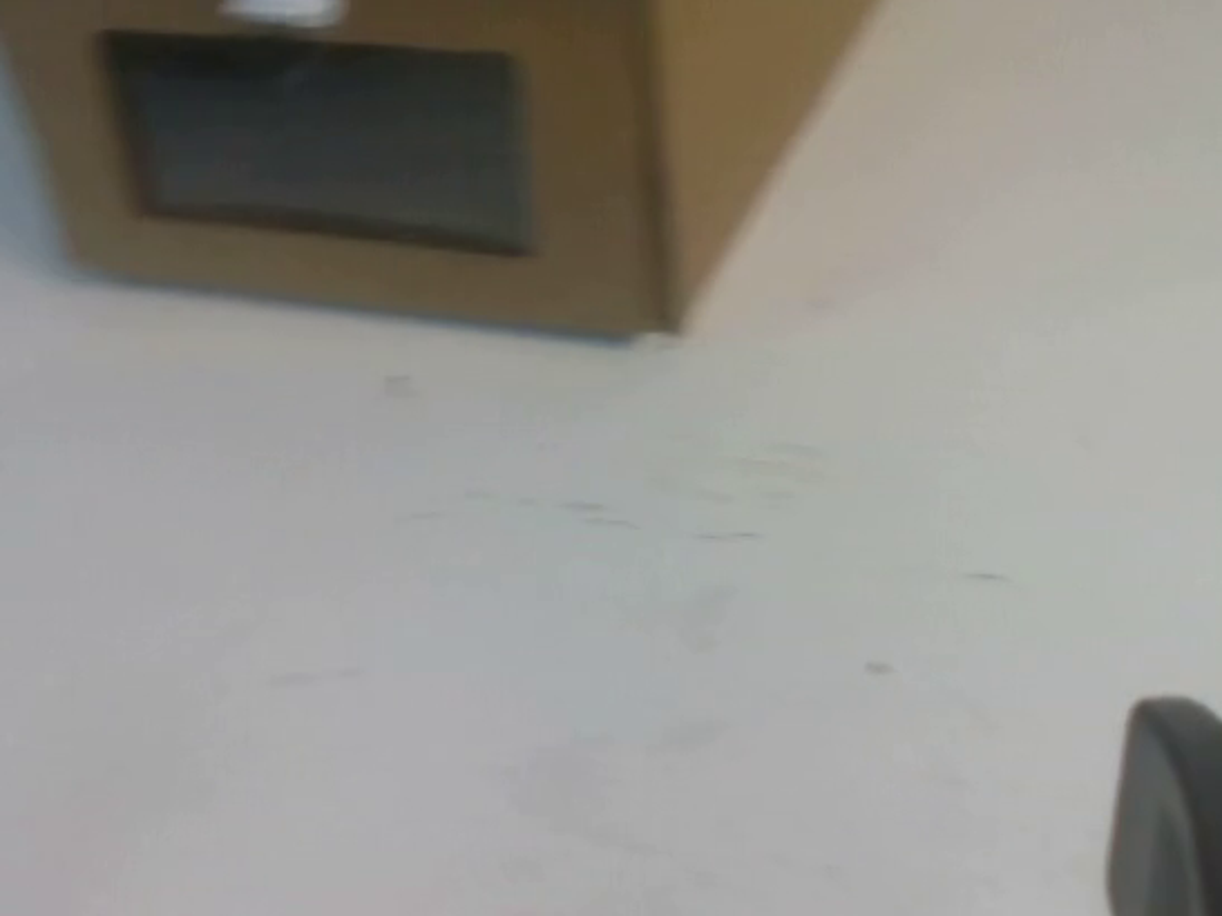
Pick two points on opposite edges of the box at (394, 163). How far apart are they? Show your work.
Actual span ≈ 32.7 cm
Edges: (48, 163), (774, 163)
Span in pixels = 774 − 48 = 726 px
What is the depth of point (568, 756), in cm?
42.9
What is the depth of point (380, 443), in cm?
54.6
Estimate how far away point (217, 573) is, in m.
0.500
